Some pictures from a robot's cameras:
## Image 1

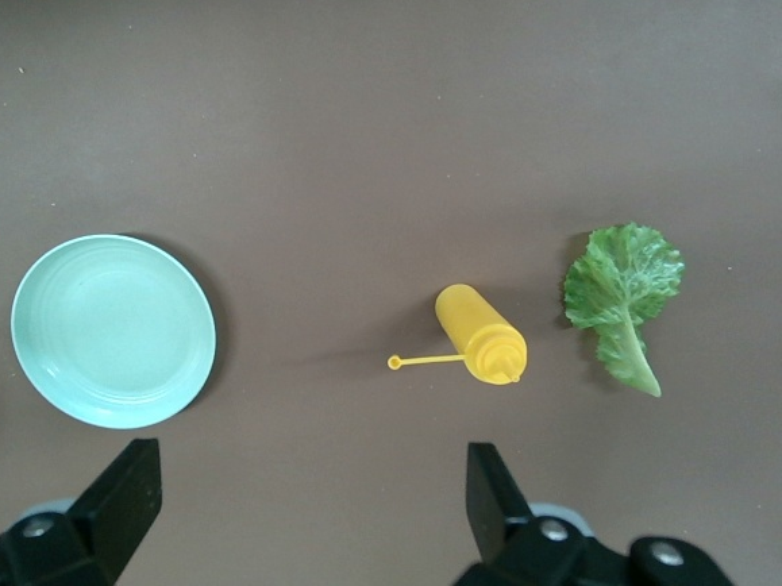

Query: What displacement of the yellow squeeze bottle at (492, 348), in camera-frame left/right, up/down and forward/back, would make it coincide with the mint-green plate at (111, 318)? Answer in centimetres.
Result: 34.6 centimeters left, 0.7 centimeters up, 14.0 centimeters forward
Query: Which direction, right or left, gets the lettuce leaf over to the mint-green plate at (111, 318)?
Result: Left
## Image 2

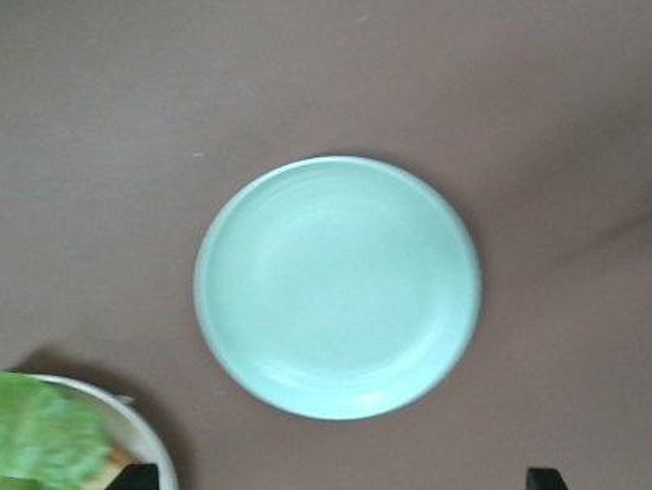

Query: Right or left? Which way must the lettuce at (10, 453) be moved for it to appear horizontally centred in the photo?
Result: Right
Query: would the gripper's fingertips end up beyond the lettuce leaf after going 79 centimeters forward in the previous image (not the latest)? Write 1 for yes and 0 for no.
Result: 1
